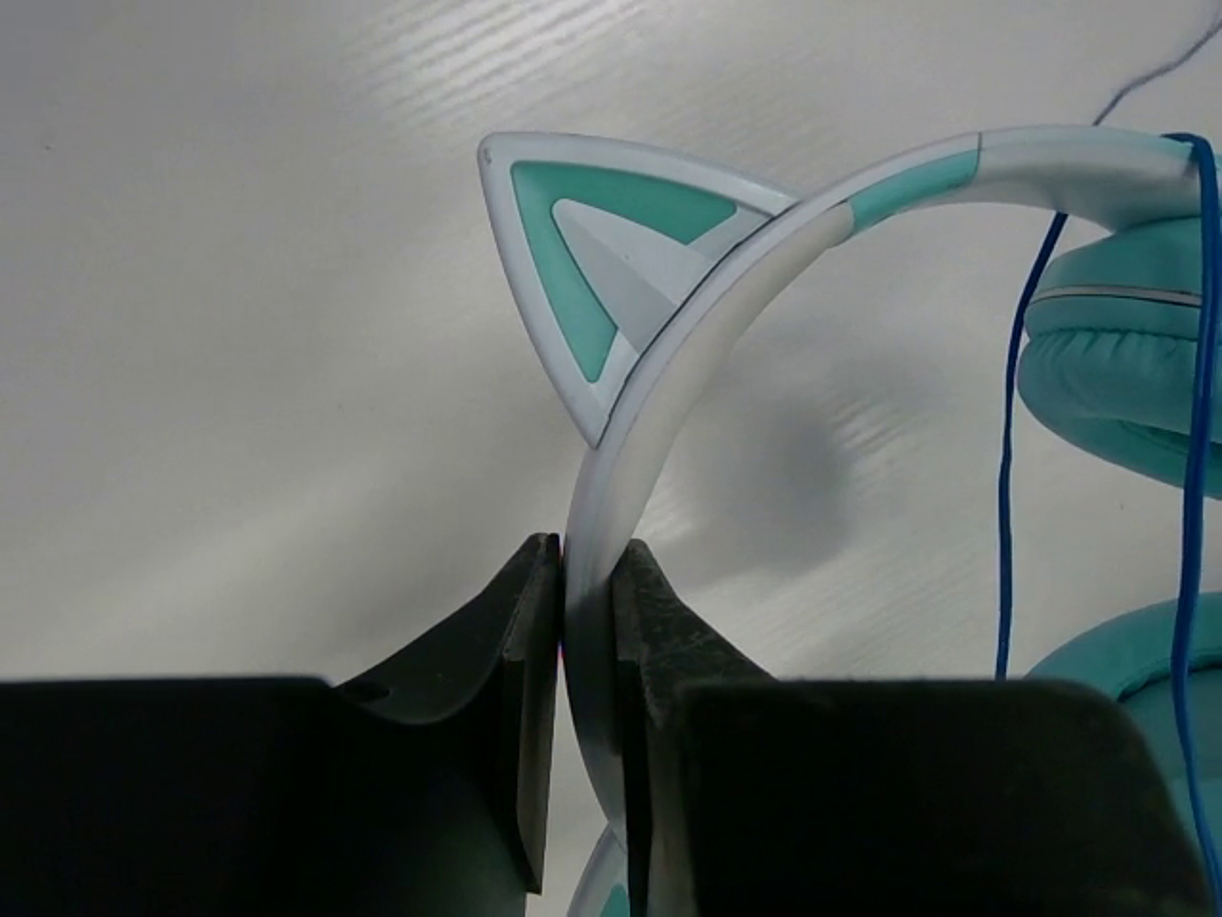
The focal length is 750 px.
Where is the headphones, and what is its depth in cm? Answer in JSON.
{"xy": [642, 253], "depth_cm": 12.1}
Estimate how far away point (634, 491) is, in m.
0.124
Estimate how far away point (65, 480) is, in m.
0.217
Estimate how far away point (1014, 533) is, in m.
0.289
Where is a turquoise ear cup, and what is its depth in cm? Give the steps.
Position in the image: (1104, 367)
Edge pixels: (1099, 455), (1117, 234)
Size in pixels = √((1117 - 1099)² + (455 - 234)²) = 222 px
Actual size ≈ 4.1 cm
Depth = focal length · actual size / size in pixels = 750 · 4.1 / 222 = 13.9 cm
